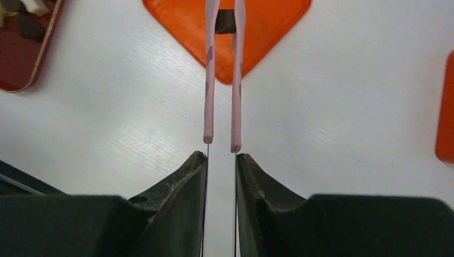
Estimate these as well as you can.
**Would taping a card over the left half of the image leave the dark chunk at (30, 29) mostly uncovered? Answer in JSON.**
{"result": "no"}

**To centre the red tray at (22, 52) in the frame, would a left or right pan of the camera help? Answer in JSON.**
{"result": "left"}

